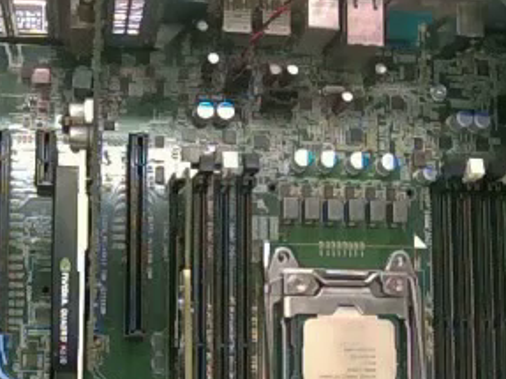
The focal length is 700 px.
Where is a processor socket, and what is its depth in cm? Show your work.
Position in the image: (349, 362)
Edges: (261, 361), (422, 361)
Size in the image = 422 − 261 = 161 px
True size ≈ 7.6 cm
Depth = focal length × true size / size in the image = 700 × 7.6 / 161 = 33.0 cm
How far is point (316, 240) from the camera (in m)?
0.322
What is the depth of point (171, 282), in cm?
31.0
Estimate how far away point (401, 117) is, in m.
0.332
